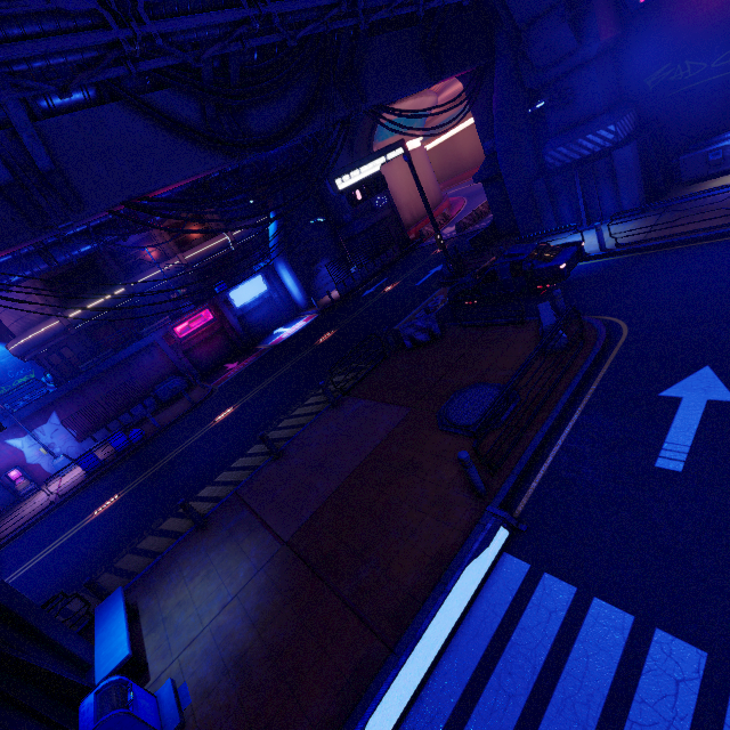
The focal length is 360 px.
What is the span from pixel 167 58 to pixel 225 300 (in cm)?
2437

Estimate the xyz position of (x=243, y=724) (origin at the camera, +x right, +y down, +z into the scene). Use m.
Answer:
(-1.88, 5.57, 5.65)

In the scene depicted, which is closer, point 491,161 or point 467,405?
point 467,405

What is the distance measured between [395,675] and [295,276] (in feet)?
96.3

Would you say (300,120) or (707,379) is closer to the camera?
(707,379)

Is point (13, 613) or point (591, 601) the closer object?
point (591, 601)

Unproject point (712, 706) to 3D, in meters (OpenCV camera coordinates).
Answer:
(3.64, 3.58, 3.83)

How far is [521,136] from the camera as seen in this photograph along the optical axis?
54.9 feet

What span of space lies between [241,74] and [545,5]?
11.6m

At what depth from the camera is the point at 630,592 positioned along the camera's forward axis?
4953 mm

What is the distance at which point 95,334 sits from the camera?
98.3 ft

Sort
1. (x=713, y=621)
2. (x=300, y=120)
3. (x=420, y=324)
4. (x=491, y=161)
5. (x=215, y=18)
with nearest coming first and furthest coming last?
(x=713, y=621) < (x=215, y=18) < (x=300, y=120) < (x=420, y=324) < (x=491, y=161)

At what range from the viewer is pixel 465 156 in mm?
64438

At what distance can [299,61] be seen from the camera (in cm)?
1062

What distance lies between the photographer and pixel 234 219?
10.9m

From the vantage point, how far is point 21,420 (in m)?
22.9

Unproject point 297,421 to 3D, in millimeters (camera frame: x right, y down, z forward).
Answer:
(-2668, 2220, 14352)

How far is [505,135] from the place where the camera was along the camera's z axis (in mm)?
17094

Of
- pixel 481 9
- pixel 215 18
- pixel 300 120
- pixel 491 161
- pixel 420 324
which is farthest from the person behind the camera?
pixel 491 161

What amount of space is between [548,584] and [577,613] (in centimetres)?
51

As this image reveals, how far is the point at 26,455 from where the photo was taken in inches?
911

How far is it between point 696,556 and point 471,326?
31.5 feet

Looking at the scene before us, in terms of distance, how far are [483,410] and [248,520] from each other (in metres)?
6.99
